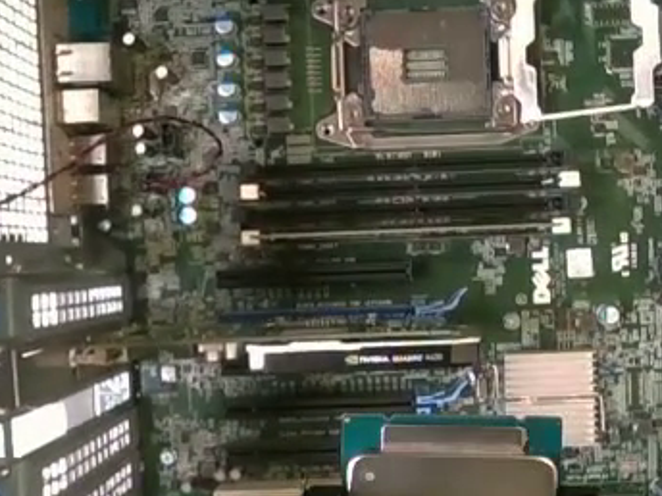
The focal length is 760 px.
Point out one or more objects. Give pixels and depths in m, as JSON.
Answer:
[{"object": "motherboard", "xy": [620, 293], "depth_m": 0.349}]

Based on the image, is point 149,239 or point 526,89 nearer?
point 526,89

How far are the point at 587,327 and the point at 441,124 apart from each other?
0.386 ft

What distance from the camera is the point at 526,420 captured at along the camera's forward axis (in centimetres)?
15.8

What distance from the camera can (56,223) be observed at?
0.34 m

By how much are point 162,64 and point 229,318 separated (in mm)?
123

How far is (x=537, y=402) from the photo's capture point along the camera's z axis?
1.133 feet

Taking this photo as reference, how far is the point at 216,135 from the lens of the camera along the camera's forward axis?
1.195 ft

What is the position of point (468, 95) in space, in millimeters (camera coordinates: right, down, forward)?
(64, -71, 352)

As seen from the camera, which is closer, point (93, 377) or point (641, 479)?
point (93, 377)

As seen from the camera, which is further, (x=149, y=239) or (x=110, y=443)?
(x=149, y=239)

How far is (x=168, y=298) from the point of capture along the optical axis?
0.37 metres

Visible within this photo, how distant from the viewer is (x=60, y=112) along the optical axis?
0.34 meters

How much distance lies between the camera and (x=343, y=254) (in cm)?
35.9

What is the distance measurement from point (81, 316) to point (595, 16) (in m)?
0.26

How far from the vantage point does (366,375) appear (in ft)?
1.17

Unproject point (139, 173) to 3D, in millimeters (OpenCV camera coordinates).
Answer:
(-89, -34, 365)

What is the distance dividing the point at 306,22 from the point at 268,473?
0.699 ft
